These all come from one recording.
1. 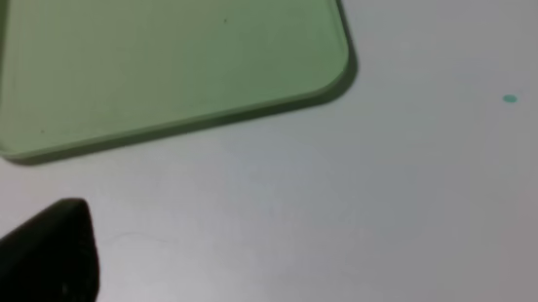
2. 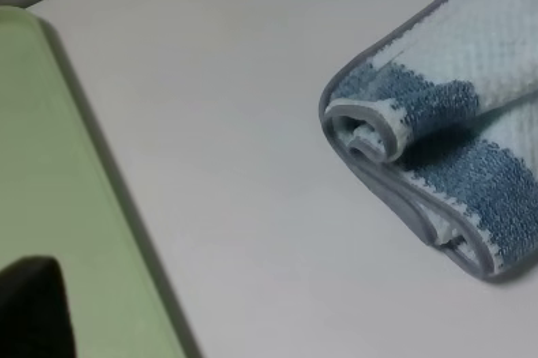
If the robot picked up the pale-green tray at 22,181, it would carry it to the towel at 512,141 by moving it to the right in the frame.
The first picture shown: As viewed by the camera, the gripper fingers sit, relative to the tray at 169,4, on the right.
